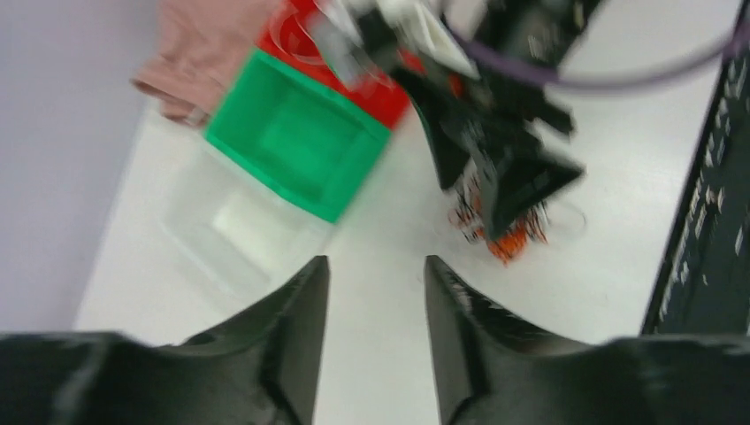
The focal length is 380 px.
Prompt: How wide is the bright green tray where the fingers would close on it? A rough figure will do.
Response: 119 mm

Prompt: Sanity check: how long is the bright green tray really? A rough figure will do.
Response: 185 mm

